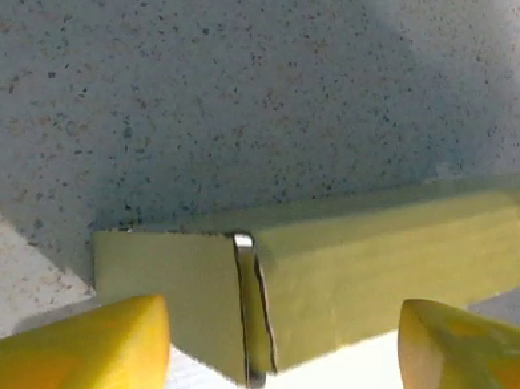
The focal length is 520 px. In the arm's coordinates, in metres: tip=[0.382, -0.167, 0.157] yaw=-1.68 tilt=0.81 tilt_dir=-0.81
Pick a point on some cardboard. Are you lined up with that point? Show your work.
Cardboard: pixel (289, 283)
Where the gripper would land, going straight down: (123, 266)
Offset right in the picture: about 0.016 m
Offset up in the picture: about 0.004 m
Picture right, in the arm's axes = (cos(yaw), sin(yaw)) = (cos(-1.68), sin(-1.68)) = (-0.109, -0.994)
Picture up, in the arm's axes = (-sin(yaw), cos(yaw)) = (0.994, -0.109)
Move = offset right * picture right + offset up * picture up = 0.016 * (-0.109, -0.994) + 0.004 * (0.994, -0.109) = (0.002, -0.016) m
New position = tip + move = (0.382, -0.167) + (0.002, -0.016) = (0.384, -0.183) m
Length of the move = sqrt(0.002^2 + (-0.016)^2) = 0.016 m
Lined up (within 0.02 m)? 0.016 < 0.02, so yes
